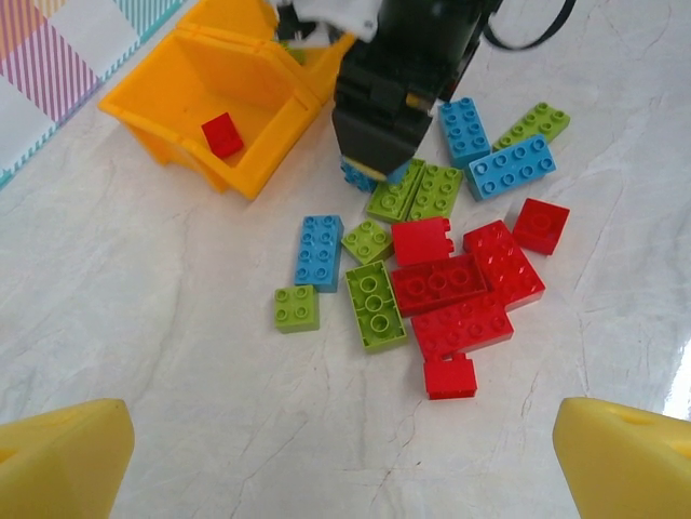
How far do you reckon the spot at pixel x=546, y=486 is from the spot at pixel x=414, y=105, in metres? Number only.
0.245
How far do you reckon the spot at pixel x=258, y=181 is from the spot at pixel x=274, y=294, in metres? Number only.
0.111
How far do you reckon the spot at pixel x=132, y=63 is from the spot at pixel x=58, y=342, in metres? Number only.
0.414
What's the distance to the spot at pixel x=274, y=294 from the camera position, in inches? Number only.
13.3
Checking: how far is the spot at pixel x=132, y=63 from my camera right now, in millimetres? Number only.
598
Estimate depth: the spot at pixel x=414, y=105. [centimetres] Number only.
25.1
